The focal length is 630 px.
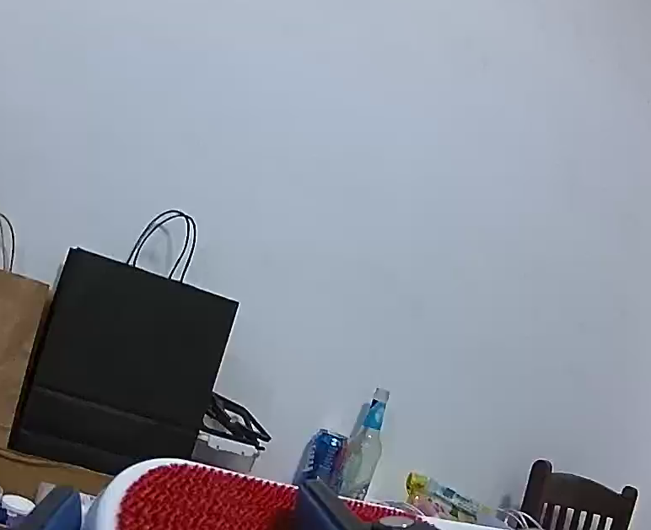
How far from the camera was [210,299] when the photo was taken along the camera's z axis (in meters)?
0.903

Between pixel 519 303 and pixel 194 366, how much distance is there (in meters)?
0.764

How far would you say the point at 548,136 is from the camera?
138.0cm

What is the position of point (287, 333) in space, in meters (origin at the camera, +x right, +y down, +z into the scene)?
(-0.064, 0.118, 1.083)

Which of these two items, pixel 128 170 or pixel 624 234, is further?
pixel 624 234

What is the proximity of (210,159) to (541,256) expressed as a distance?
0.774 meters

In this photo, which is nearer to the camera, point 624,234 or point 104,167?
point 104,167

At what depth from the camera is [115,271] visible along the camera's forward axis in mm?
844

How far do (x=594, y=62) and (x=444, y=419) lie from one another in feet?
3.225

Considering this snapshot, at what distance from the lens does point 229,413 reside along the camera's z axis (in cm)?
97.2

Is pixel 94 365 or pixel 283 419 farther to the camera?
pixel 283 419

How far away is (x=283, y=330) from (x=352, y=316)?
0.447 ft

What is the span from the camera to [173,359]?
87.5 cm

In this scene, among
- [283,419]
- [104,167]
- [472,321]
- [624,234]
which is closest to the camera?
[104,167]

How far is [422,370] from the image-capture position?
3.991 ft

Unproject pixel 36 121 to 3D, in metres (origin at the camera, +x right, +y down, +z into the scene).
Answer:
(-0.433, -0.233, 0.883)

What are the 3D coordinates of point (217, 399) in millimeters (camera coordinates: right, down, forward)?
(-169, 214, 978)

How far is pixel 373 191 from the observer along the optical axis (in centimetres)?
115.8

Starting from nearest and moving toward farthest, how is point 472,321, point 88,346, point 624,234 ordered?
point 88,346 → point 472,321 → point 624,234

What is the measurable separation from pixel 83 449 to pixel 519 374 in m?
0.937

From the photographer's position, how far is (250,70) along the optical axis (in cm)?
104.5

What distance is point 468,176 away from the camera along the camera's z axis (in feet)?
4.143

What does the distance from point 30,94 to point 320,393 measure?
2.326ft
